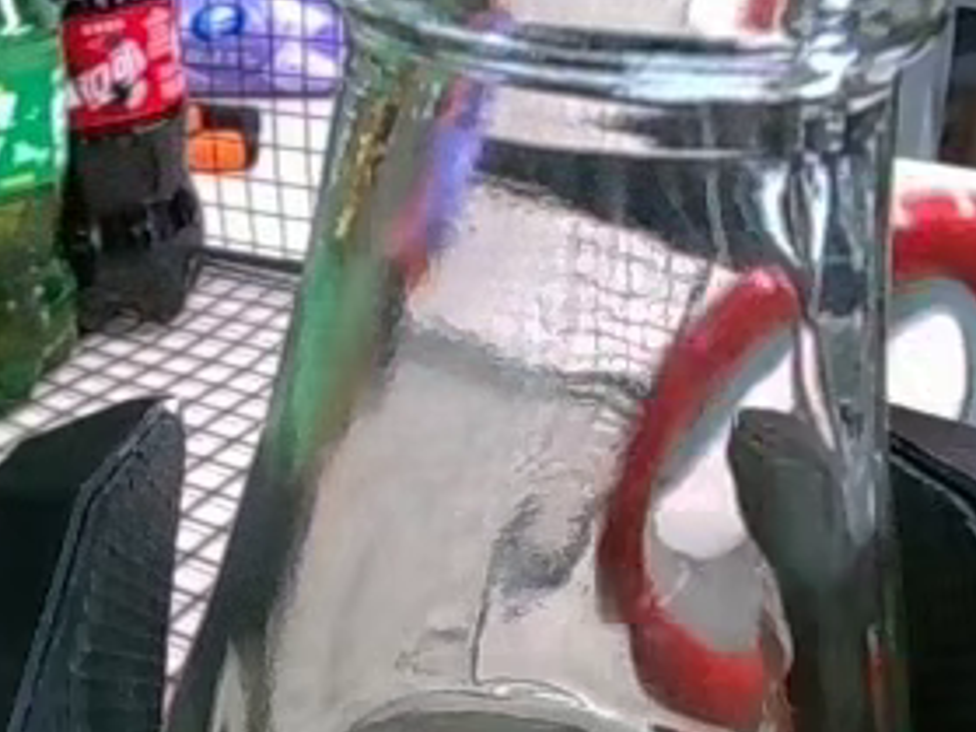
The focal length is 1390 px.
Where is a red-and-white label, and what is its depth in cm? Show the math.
Pixel: (127, 61)
Opposite edges: (114, 13), (132, 120)
Size in pixels = √((132 - 114)² + (120 - 13)²) = 109 px
Physical size ≈ 3.1 cm
Depth = focal length · physical size / size in pixels = 1390 · 3.1 / 109 = 39.5 cm
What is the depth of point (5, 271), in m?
0.375
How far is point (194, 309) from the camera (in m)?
0.466
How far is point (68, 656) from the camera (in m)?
0.076
